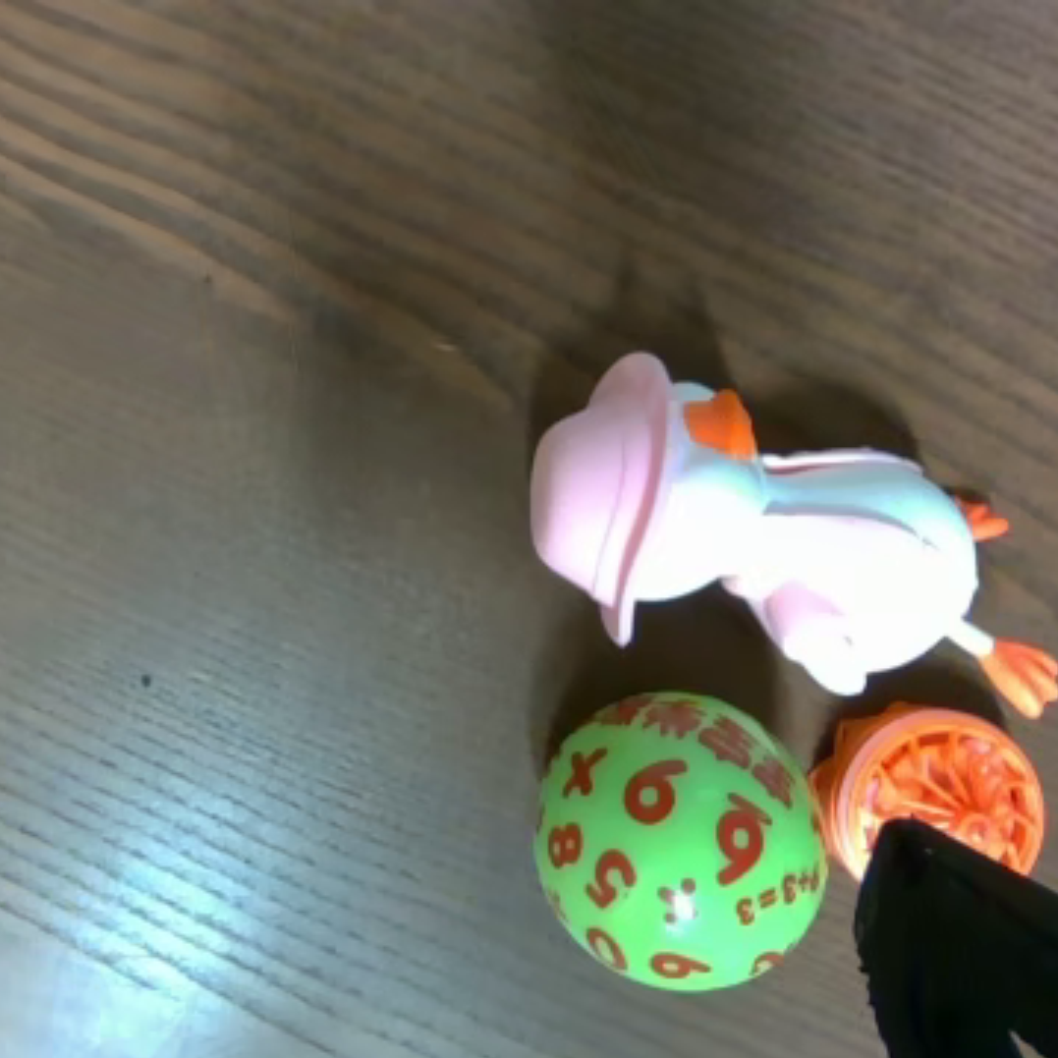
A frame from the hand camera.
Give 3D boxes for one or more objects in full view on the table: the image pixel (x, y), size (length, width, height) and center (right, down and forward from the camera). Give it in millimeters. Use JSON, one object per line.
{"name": "green ball with numbers", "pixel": [676, 841], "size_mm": [58, 57, 66], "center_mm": [28, 67, 234]}

